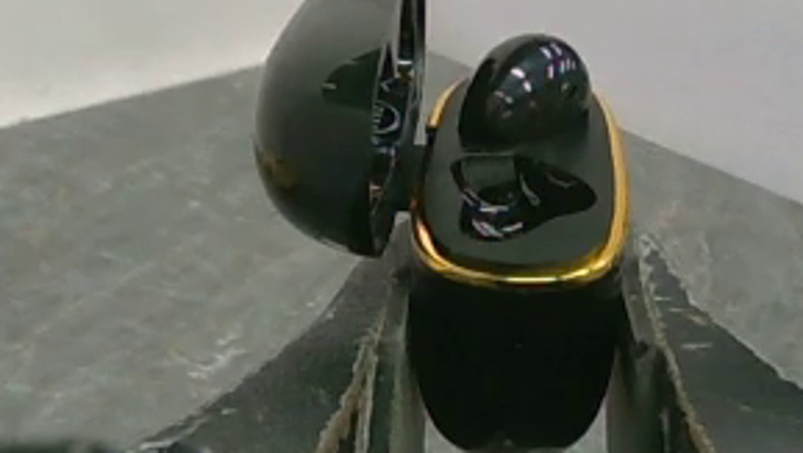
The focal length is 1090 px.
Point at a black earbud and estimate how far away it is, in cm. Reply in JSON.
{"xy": [532, 84], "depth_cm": 12.5}
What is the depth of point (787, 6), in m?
0.884
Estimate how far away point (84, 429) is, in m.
0.493
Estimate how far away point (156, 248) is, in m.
0.644
